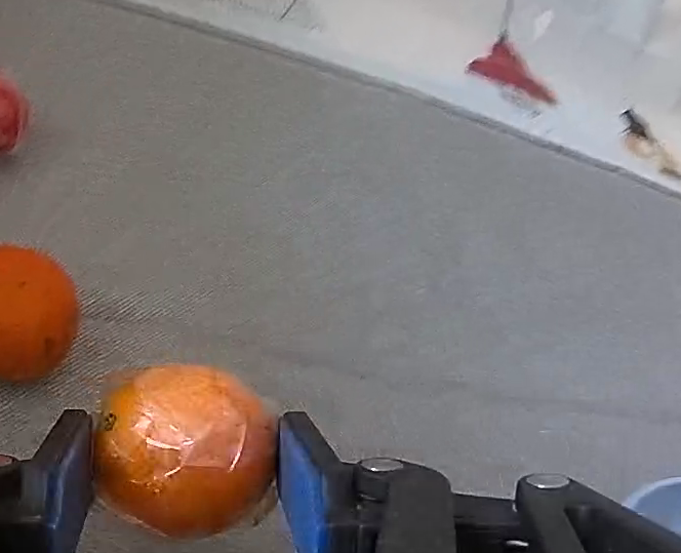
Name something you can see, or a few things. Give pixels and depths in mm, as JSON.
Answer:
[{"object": "grey sofa seat", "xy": [519, 279], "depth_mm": 369}]

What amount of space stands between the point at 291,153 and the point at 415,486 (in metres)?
0.264

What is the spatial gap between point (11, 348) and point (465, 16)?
0.430m

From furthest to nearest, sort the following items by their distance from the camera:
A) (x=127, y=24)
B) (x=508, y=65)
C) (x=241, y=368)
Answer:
(x=508, y=65), (x=127, y=24), (x=241, y=368)

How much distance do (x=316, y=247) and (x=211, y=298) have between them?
61mm

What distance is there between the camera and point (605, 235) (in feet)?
1.452

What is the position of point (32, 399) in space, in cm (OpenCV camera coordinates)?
(-8.7, 3.6, 20.4)

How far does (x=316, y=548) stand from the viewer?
0.342 feet

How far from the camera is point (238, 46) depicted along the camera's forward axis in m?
0.392

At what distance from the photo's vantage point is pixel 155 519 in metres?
0.130

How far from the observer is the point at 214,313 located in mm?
262

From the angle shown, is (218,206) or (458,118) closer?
(218,206)

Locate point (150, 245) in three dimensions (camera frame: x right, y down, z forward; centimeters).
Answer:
(-6.8, -1.1, 26.8)

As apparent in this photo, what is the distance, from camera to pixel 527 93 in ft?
1.711

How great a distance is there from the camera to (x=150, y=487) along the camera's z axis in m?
0.129

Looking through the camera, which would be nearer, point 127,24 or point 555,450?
point 555,450

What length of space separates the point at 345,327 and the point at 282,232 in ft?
0.160

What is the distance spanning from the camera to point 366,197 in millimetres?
354
